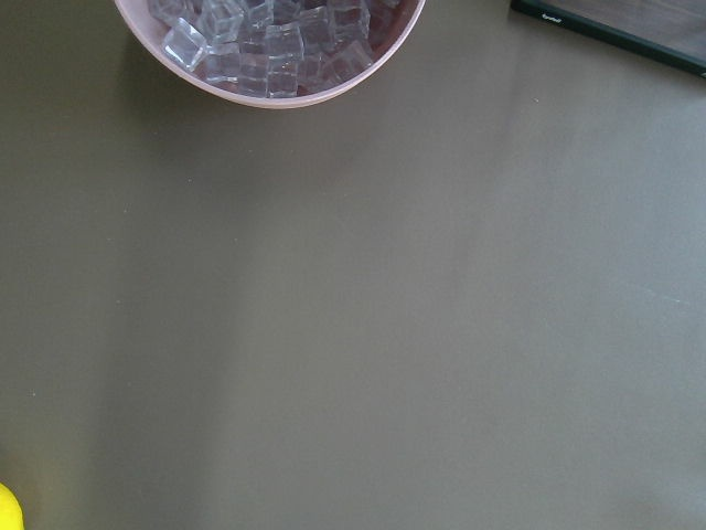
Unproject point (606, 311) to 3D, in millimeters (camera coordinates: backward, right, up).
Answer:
(-426, 210, -41)

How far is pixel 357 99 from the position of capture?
404 mm

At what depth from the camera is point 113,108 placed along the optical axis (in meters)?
0.388

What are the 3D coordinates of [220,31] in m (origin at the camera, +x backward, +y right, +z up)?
(-0.341, -0.090, 0.155)

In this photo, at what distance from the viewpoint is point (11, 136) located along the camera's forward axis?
38.2 cm

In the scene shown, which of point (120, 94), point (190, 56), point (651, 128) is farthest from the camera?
point (651, 128)

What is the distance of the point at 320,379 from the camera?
40.7cm

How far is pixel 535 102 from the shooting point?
41.6 centimetres

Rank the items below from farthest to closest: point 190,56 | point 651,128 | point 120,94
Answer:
point 651,128 > point 120,94 > point 190,56

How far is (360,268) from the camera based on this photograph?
0.408m

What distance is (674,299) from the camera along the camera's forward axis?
43.1 centimetres

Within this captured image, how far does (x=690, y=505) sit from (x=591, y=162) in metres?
0.307

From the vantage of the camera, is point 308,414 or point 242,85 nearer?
point 242,85

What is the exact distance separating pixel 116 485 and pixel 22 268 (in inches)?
7.14

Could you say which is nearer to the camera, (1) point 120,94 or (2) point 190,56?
(2) point 190,56

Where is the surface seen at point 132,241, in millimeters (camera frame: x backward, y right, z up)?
(-392, -170, 17)

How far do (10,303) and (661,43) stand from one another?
55.9 centimetres

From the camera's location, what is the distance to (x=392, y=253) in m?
0.409

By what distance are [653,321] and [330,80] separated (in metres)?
0.331

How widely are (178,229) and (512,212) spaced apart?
0.875ft

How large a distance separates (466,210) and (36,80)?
34.5cm

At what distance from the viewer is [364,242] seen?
40.7 cm

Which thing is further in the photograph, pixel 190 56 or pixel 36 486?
pixel 36 486
